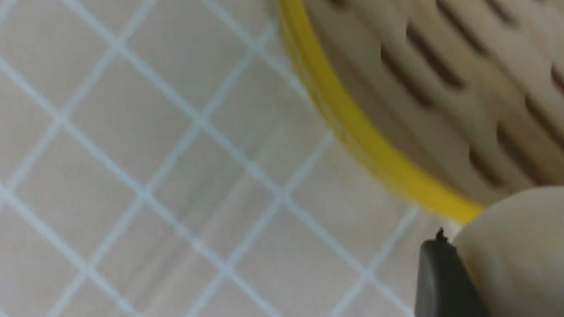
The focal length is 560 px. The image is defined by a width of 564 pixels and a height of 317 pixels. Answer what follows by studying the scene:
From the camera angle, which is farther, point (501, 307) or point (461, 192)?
point (461, 192)

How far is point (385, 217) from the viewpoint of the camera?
0.25 metres

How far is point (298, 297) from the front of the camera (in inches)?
9.99

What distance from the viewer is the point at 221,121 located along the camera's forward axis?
25.5 cm

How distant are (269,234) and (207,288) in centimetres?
3.8

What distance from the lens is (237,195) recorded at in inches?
10.04

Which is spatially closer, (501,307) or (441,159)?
(501,307)

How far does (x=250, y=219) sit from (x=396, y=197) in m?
0.07

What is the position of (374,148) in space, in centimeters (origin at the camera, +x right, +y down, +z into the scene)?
(3.2, -0.4, 19.0)

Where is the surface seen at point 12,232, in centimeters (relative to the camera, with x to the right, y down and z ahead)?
(-12.5, 3.4, 26.3)

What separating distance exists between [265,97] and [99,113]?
7.7 cm

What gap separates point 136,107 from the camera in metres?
0.26

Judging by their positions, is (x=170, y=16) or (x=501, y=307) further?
(x=170, y=16)

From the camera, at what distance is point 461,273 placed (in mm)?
96

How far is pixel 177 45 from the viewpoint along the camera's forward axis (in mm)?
255

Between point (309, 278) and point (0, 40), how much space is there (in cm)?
18.0

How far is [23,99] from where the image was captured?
0.26 metres

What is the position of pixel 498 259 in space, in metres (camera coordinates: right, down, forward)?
(0.042, 0.020, 0.109)

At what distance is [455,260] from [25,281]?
0.736ft

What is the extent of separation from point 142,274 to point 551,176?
0.19m

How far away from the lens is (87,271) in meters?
0.26
